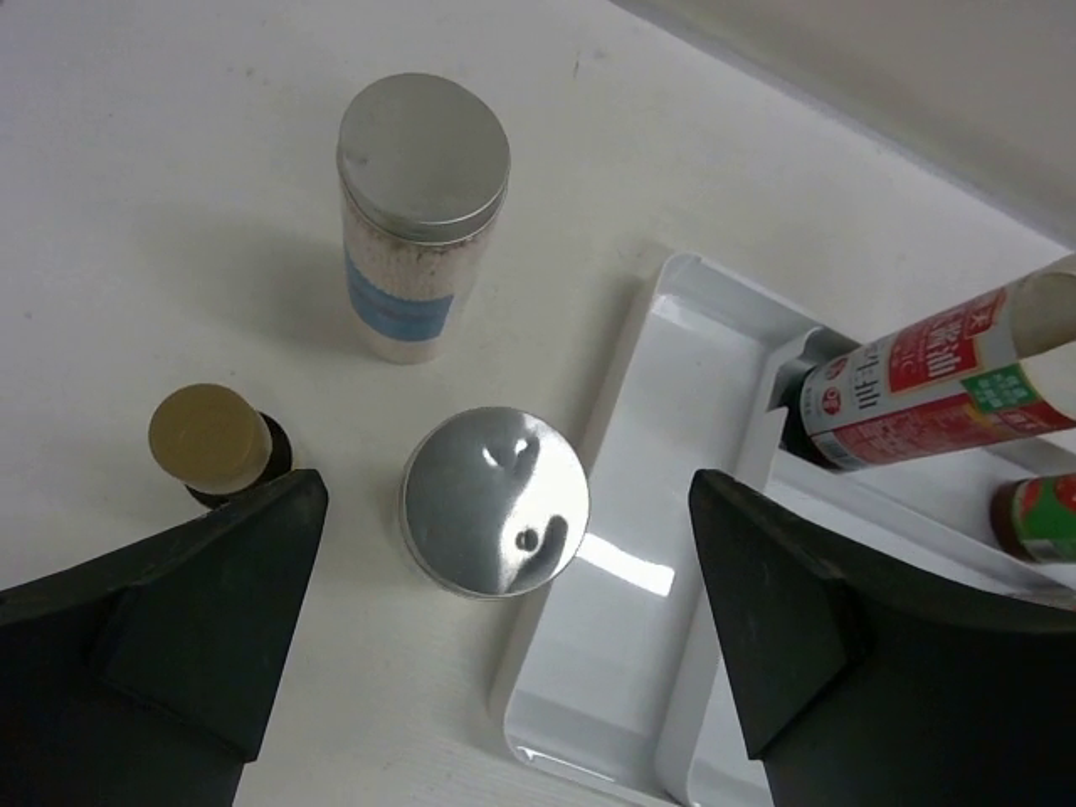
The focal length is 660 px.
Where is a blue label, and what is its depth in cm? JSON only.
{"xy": [406, 320], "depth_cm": 28.9}
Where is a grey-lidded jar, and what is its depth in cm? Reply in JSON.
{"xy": [424, 158], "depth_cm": 21.5}
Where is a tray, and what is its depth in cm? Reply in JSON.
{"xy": [611, 698], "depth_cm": 33.5}
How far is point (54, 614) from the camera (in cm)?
7.0
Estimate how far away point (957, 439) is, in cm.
28.8
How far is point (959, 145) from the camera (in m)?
0.487
